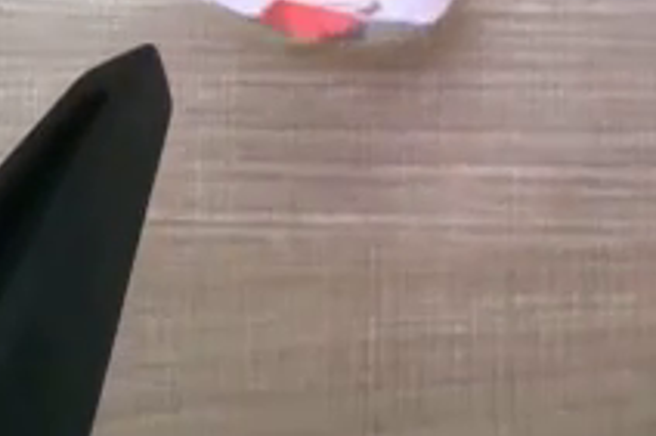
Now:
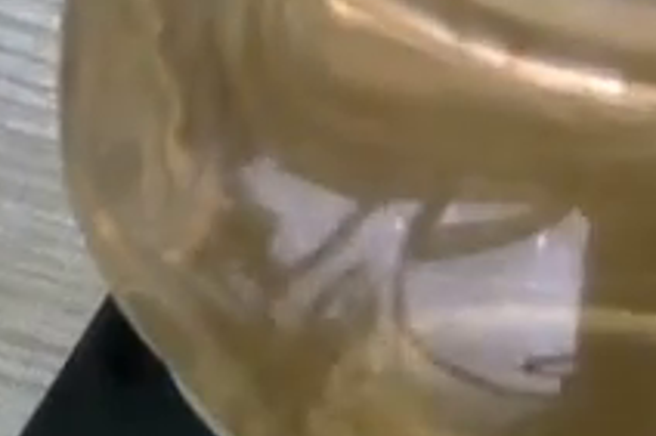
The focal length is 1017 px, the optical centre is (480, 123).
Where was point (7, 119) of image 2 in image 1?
out of view
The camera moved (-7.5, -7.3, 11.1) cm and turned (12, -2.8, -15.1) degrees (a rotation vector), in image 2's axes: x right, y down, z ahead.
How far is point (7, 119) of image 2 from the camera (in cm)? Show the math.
In image 1: out of view, so can't triangulate
Depth by eye ≈ 18.6 cm
